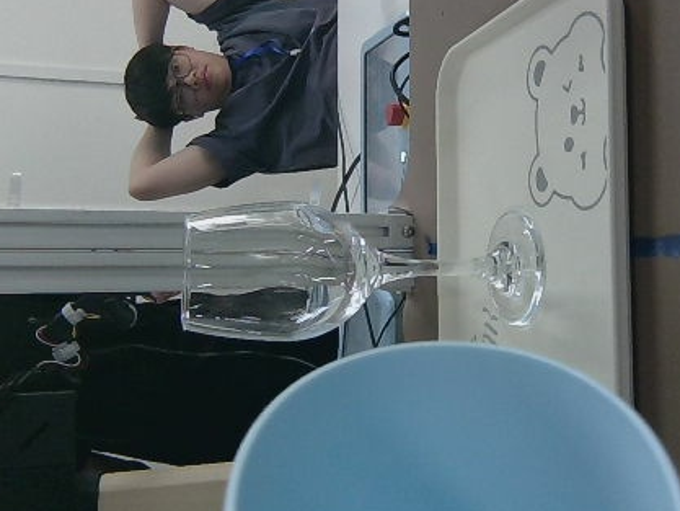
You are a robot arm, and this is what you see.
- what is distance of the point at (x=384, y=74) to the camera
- 975 millimetres
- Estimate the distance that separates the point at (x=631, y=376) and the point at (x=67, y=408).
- 997 millimetres
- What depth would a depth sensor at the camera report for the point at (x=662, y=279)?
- 328 millimetres
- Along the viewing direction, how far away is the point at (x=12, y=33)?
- 2398 millimetres
